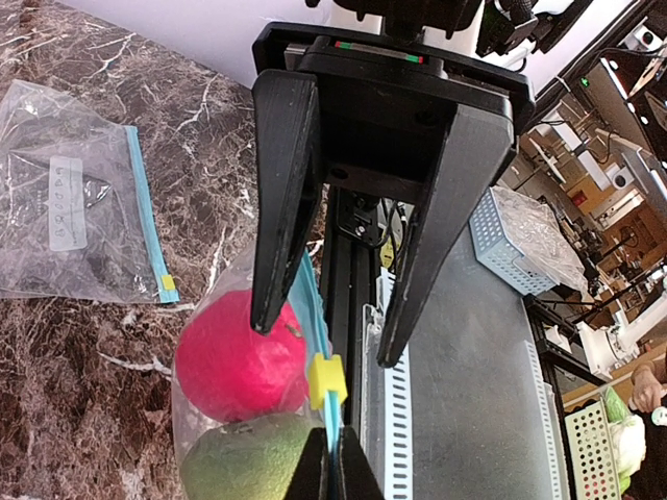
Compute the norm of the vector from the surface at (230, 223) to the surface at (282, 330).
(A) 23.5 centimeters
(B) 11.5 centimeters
(A) 23.5 centimeters
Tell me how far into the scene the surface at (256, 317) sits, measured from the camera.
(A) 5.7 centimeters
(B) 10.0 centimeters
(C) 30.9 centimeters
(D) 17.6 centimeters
(B) 10.0 centimeters
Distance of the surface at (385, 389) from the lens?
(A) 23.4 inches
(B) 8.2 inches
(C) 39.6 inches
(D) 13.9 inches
(D) 13.9 inches
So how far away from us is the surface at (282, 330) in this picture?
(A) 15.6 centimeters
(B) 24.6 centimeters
(A) 15.6 centimeters
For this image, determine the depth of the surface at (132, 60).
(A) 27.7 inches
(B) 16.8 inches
(B) 16.8 inches
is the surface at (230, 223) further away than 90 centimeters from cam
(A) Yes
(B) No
(B) No
